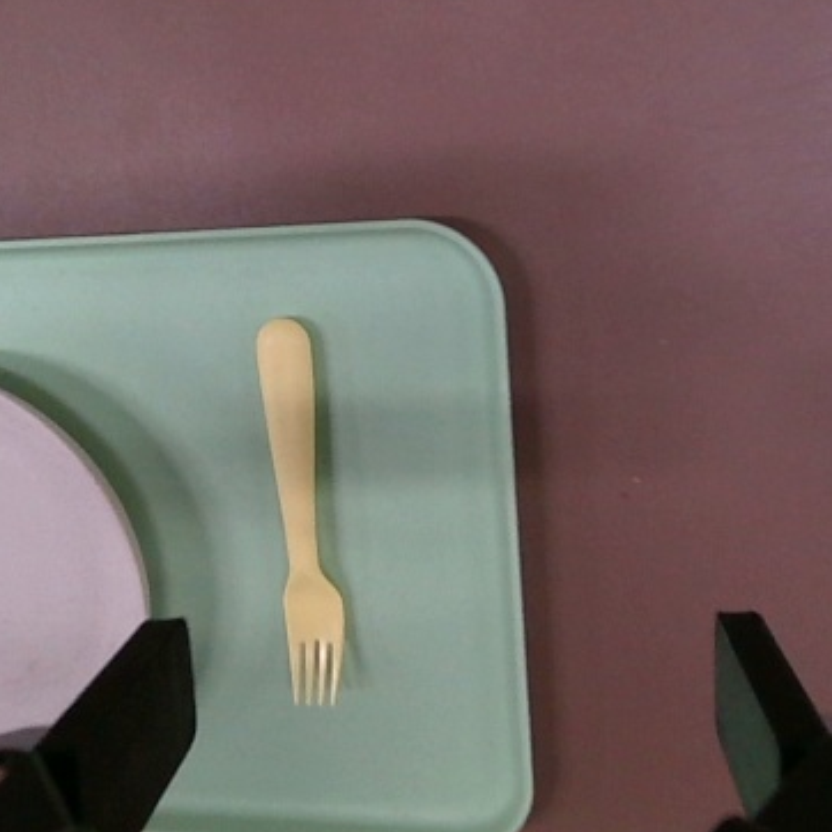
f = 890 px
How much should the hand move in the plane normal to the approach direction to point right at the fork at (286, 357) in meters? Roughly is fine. 0.08 left, then 0.02 up
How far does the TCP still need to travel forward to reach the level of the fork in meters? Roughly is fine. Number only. 0.19
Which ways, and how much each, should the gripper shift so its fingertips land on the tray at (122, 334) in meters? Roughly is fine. 0.15 left, then 0.02 up, then 0.20 forward
